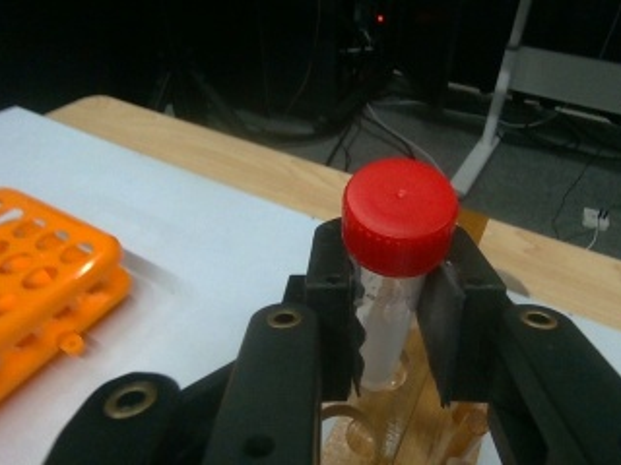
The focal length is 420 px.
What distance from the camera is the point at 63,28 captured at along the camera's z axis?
1183 mm

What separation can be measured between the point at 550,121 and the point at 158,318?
1.940 m

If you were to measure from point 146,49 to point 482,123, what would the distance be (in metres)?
1.326

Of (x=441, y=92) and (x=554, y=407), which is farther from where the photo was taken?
(x=441, y=92)

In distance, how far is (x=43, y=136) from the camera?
0.459 m

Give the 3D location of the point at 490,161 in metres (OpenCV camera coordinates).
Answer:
(0.683, -0.269, 1.549)

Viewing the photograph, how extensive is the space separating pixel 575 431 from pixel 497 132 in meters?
1.815

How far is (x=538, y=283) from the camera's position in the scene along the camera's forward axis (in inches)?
12.35

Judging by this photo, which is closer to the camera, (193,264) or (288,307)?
(288,307)

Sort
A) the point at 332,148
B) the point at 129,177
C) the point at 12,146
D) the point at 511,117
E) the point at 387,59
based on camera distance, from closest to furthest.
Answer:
the point at 129,177
the point at 12,146
the point at 332,148
the point at 511,117
the point at 387,59

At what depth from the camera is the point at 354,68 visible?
5.542 ft

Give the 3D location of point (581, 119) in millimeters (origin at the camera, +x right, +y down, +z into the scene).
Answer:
(1206, -506, 1774)

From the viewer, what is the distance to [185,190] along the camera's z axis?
0.381 m

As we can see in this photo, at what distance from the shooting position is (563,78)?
4.352 feet

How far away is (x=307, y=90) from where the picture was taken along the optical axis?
5.010 feet

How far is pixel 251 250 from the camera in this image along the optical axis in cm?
32.2

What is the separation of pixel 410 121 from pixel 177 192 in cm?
157.4
